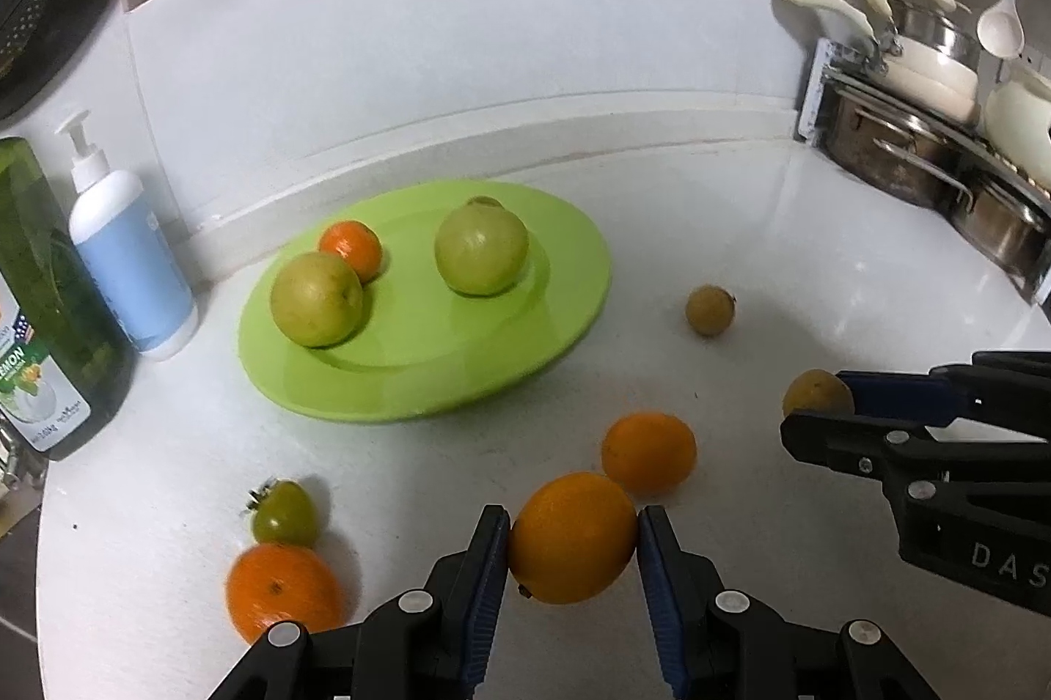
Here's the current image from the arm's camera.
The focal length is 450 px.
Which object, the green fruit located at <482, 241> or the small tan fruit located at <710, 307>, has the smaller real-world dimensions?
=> small tan fruit
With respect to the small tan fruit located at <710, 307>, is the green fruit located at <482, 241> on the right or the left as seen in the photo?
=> left
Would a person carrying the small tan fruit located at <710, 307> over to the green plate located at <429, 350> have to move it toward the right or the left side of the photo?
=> left
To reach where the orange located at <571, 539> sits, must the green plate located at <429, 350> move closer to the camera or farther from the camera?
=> closer
